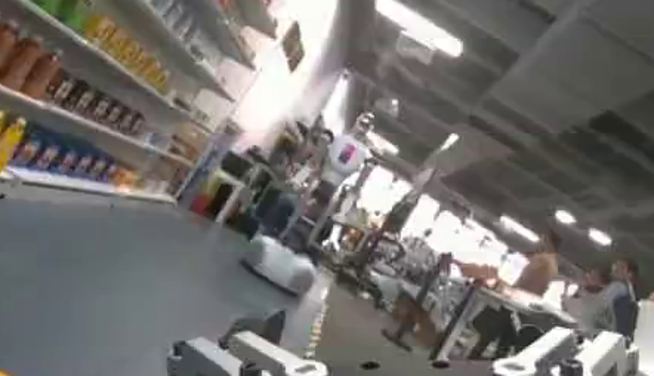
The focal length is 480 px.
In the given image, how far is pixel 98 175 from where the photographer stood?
11.117 feet

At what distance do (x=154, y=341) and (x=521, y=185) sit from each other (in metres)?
8.849

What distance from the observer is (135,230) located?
3.385 meters

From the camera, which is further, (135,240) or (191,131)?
(191,131)

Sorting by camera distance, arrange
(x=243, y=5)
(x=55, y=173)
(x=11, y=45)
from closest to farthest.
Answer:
(x=11, y=45), (x=55, y=173), (x=243, y=5)

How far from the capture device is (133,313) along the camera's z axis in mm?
1903

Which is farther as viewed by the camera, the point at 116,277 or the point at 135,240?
the point at 135,240

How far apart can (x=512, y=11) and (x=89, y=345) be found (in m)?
5.698

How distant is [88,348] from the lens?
4.691 feet

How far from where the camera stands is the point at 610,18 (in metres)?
3.925

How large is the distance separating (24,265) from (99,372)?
0.629 m

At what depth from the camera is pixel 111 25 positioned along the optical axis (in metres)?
2.552

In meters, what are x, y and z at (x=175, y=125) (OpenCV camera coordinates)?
(-1.377, -0.574, 4.581)

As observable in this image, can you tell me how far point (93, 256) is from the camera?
2.292 metres

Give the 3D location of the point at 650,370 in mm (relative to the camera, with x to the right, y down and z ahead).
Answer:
(1454, 821, 2010)

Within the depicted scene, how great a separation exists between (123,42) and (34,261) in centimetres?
139.5

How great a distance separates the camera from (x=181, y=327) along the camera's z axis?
81.41 inches

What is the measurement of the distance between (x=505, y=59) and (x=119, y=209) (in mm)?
5287

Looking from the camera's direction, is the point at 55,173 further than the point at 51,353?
Yes

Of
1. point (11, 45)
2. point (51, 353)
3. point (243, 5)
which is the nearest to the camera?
point (51, 353)

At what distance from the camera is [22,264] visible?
173.3 cm

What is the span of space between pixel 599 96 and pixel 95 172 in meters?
4.872

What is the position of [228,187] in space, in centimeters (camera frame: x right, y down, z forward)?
(-143.5, -0.9, 731.6)
